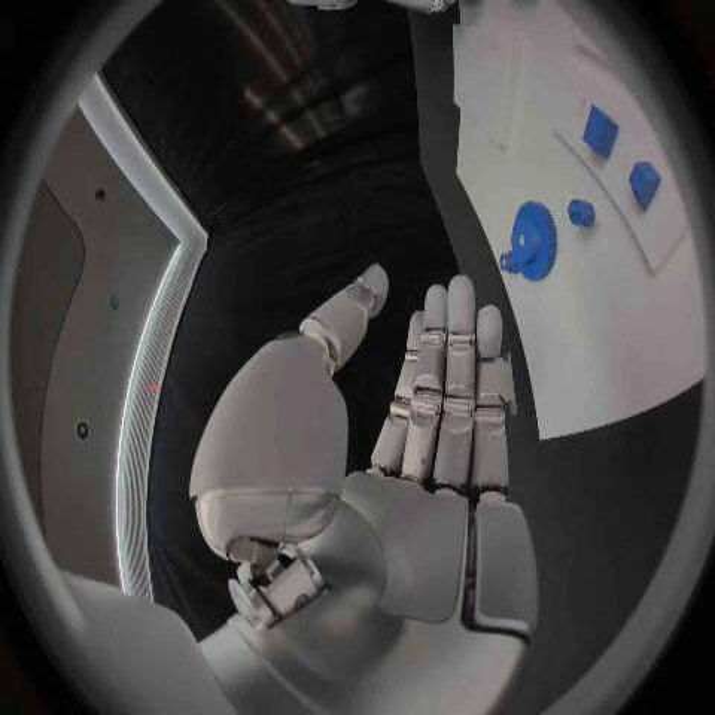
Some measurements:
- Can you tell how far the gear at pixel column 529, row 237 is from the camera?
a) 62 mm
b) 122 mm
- b
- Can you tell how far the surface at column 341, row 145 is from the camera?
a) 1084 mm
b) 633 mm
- a
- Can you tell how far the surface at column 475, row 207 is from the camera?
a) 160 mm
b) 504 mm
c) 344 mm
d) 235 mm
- d
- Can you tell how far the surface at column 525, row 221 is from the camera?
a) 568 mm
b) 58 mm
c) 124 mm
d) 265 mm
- c
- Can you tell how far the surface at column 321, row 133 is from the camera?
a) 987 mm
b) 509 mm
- a
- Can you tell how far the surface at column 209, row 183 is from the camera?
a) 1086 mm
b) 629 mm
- a
